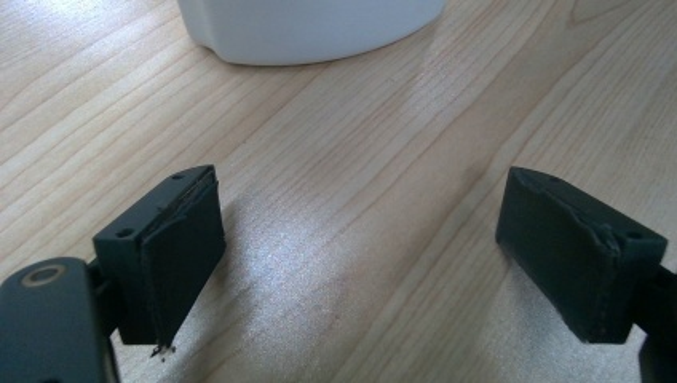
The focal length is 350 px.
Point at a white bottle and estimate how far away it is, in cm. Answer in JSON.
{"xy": [259, 32], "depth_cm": 12.2}
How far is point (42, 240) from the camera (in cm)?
10.0
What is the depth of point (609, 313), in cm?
6.4
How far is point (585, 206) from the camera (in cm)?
7.0
